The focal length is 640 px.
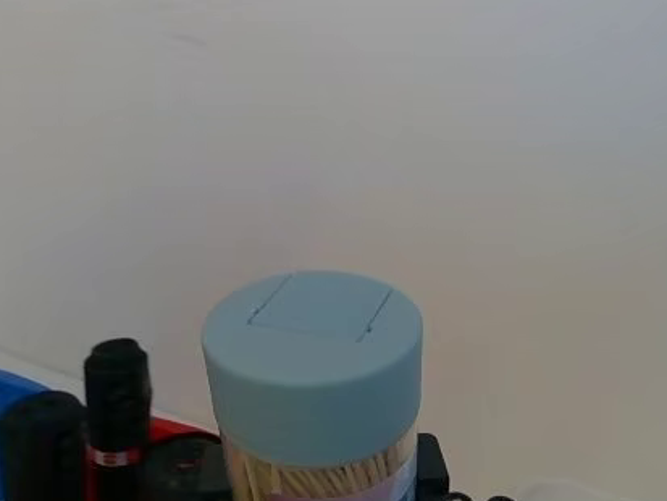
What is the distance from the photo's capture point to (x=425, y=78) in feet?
1.460

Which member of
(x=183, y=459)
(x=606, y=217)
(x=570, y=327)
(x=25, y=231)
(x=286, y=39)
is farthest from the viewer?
(x=25, y=231)

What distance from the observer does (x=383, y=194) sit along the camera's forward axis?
0.480m

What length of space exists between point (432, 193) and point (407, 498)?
1.131 ft

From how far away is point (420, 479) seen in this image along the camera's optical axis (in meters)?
0.145

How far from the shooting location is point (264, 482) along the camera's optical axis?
12.5cm

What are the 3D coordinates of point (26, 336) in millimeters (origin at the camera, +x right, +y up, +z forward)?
(-343, -97, 692)

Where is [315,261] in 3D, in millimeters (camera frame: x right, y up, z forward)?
(-15, -9, 519)

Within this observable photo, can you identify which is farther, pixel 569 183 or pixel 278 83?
pixel 278 83

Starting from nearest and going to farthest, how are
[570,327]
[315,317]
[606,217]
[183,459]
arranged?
1. [315,317]
2. [183,459]
3. [606,217]
4. [570,327]

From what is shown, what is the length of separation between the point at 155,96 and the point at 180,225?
0.113 metres

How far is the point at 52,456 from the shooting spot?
32.2 centimetres

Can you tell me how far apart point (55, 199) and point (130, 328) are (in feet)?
0.482

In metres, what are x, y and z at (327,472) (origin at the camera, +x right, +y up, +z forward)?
(-0.001, -0.042, 0.120)

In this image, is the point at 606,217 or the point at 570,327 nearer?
the point at 606,217

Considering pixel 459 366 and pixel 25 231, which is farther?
pixel 25 231

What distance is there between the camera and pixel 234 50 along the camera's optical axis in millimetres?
499

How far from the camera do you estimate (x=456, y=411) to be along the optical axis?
0.504 metres

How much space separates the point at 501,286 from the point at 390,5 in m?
0.212

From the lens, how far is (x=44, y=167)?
61.1 cm

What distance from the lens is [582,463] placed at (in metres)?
0.472

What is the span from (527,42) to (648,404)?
258mm

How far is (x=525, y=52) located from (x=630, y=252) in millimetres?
147
